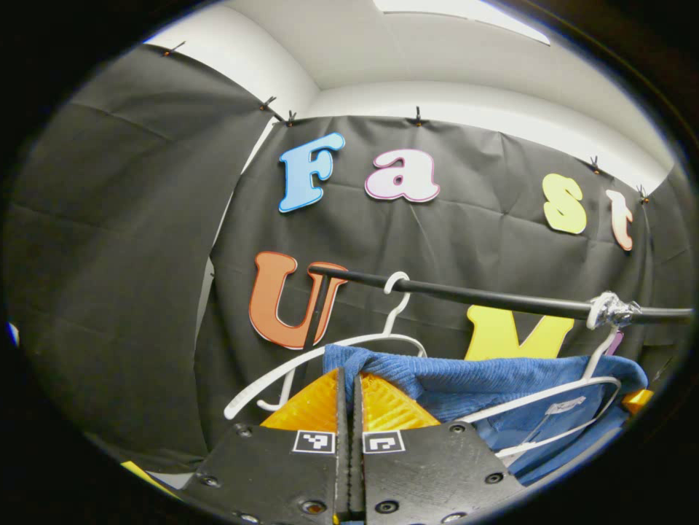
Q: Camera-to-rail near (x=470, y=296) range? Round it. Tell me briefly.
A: Depth: 19 centimeters.
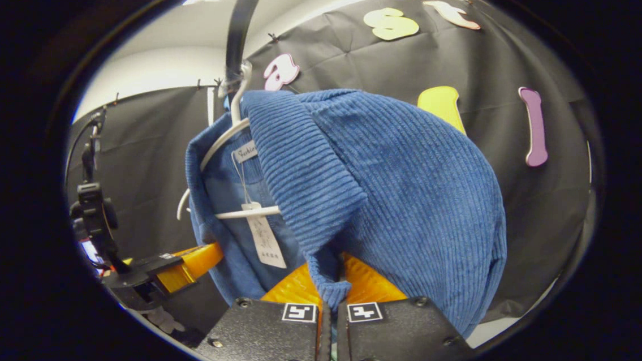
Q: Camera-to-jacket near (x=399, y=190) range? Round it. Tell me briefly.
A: Depth: 9 centimeters.
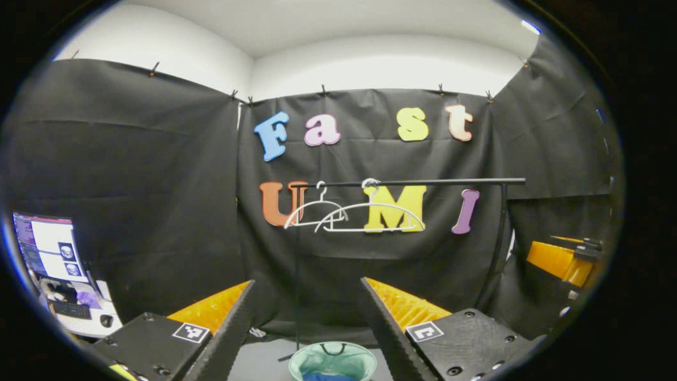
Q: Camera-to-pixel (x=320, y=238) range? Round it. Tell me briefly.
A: Depth: 109 centimeters.
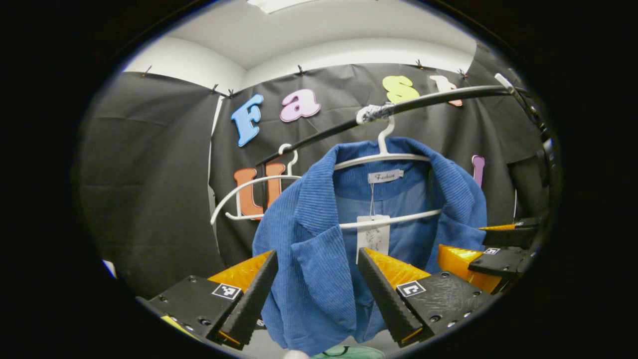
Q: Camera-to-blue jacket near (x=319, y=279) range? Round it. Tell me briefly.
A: Depth: 15 centimeters.
